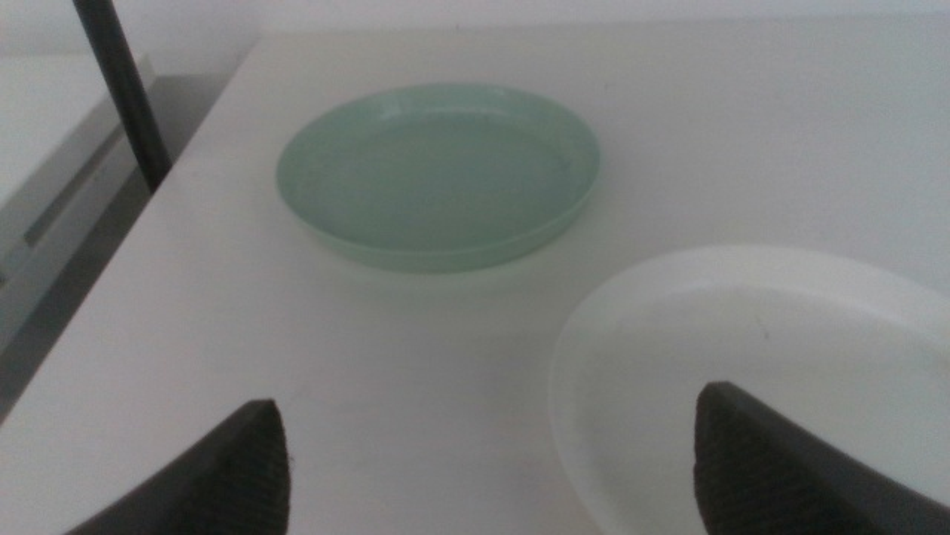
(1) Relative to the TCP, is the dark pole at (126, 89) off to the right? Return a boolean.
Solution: False
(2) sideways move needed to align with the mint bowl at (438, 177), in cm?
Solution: 2.6 to the left
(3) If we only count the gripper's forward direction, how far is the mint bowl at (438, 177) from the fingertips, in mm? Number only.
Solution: 304
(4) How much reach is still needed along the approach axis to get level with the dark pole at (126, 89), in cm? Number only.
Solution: 30.4
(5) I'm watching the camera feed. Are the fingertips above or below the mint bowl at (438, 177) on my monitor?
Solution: Below
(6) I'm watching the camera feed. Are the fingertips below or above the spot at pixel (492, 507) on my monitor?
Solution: Above
